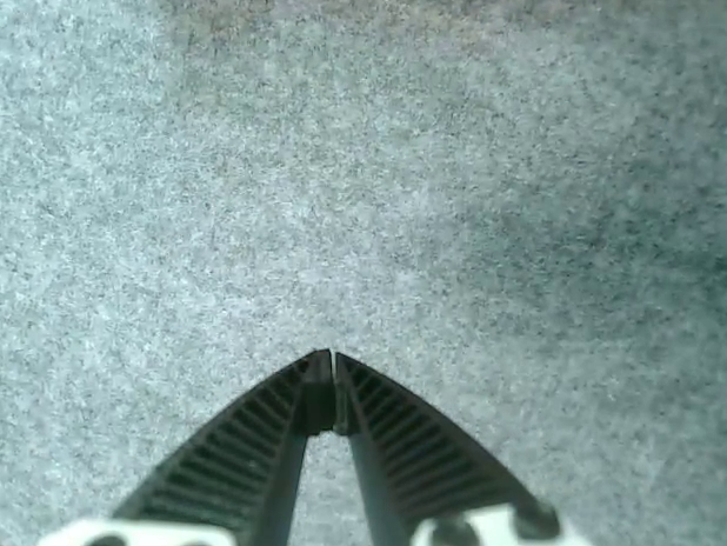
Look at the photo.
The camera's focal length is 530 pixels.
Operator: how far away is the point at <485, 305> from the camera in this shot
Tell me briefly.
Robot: Approximately 202 millimetres.
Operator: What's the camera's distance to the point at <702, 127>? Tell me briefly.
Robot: 183 millimetres.
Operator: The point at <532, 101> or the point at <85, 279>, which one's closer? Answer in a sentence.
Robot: That's the point at <532, 101>.
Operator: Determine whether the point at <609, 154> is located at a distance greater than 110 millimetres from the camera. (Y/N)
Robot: Y
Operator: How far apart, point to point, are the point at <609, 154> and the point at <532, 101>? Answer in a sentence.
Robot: My estimate is 33 millimetres.
